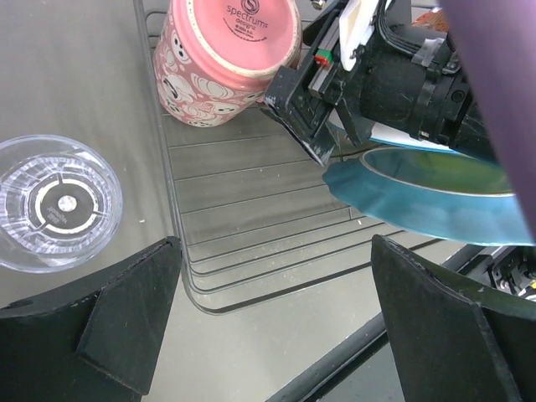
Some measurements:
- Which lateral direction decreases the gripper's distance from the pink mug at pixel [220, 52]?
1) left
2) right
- 1
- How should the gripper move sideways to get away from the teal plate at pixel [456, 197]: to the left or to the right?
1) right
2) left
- 2
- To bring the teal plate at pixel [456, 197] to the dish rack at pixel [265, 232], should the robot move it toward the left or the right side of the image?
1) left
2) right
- 1
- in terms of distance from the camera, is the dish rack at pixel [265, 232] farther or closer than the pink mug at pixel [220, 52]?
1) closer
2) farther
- 2
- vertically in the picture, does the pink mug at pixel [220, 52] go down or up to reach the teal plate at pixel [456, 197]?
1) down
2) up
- 1
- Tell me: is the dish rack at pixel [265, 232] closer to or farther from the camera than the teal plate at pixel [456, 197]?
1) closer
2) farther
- 2
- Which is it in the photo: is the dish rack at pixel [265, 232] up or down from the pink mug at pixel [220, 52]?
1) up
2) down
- 2
